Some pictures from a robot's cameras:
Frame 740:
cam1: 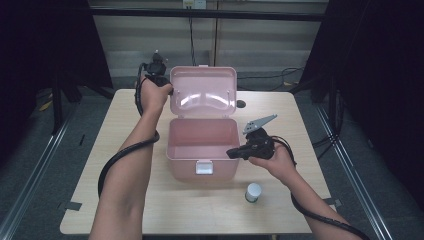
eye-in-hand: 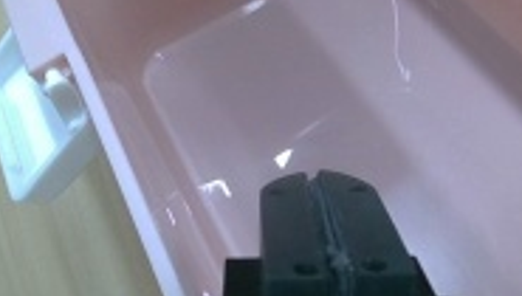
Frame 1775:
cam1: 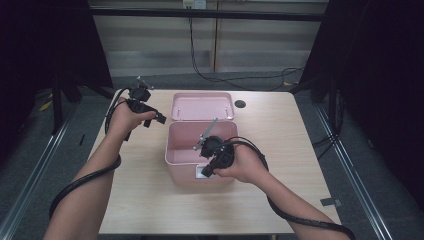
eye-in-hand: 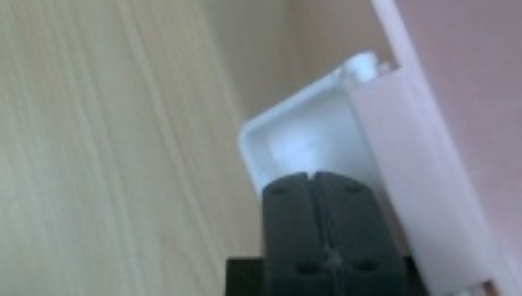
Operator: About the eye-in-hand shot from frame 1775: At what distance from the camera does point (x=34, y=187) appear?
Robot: 9.0 inches
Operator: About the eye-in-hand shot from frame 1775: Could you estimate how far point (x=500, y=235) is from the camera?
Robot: 7.9 inches
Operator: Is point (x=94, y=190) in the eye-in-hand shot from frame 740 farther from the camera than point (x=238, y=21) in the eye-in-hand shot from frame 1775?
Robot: Yes
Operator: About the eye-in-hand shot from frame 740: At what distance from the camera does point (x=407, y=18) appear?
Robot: 10.8 inches
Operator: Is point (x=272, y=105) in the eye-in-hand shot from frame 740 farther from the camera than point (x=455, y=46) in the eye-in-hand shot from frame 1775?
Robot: Yes
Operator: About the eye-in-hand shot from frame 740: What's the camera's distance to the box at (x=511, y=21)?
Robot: 10.2 inches
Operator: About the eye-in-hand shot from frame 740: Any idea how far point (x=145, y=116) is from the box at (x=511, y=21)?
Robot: 6.3 inches
